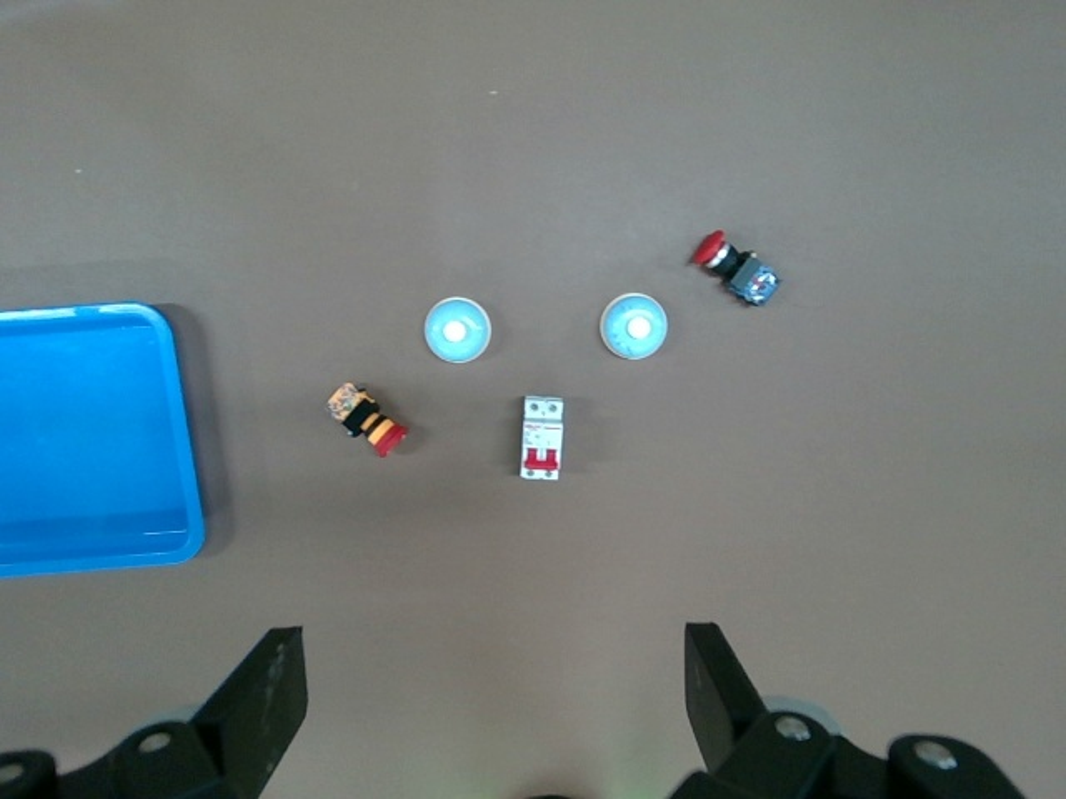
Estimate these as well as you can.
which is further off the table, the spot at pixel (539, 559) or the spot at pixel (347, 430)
It's the spot at pixel (347, 430).

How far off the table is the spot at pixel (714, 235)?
Its height is 2.0 cm.

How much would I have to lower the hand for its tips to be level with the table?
The drop is 48.8 cm.

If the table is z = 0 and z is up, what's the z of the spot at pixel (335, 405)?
It's 3.0 cm up.

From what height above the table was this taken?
The camera is at 63.9 cm.

